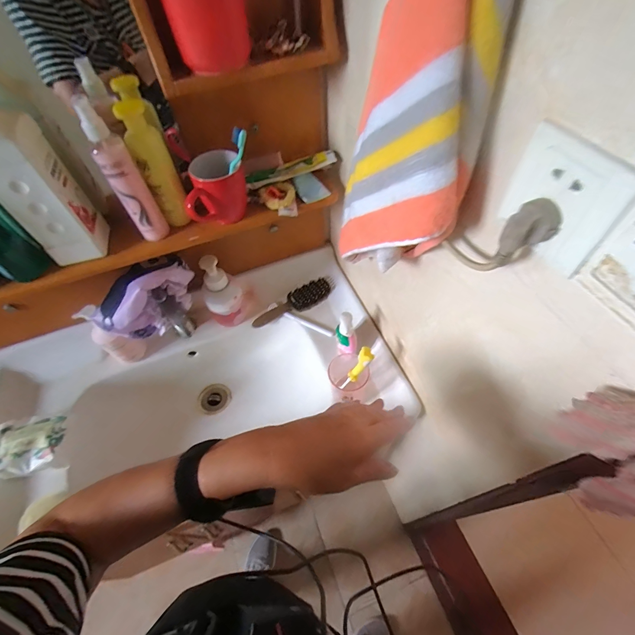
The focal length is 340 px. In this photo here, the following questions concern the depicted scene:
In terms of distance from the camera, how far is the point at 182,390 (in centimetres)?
83.5

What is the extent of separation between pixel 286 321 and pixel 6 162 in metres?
0.541

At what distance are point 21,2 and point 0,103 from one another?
0.606 m

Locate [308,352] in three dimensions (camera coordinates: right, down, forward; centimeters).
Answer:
(-2.2, 8.3, 80.2)

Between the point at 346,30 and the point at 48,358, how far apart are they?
89.0cm

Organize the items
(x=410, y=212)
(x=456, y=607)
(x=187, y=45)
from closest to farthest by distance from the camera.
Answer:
(x=410, y=212)
(x=187, y=45)
(x=456, y=607)

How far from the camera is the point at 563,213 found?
9.81 inches

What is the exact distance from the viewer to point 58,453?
626 millimetres

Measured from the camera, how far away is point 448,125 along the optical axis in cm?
26.8

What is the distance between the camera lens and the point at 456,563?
1.161m

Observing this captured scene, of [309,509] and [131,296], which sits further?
[309,509]

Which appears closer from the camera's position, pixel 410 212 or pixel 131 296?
pixel 410 212

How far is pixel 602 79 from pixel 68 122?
2.257 ft

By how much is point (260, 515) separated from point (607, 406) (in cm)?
100.9

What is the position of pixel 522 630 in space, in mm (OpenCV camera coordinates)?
(689, 1055, 1143)

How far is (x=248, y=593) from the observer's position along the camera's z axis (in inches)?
14.67

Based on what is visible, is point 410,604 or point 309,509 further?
point 309,509

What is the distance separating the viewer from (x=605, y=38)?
20.0cm

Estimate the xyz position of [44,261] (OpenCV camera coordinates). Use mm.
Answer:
(-460, -94, 572)

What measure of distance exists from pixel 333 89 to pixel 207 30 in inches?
9.03

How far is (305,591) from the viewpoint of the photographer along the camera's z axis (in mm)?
1081

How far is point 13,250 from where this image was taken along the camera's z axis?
0.532 meters

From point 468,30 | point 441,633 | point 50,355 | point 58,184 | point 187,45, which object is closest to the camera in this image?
point 468,30
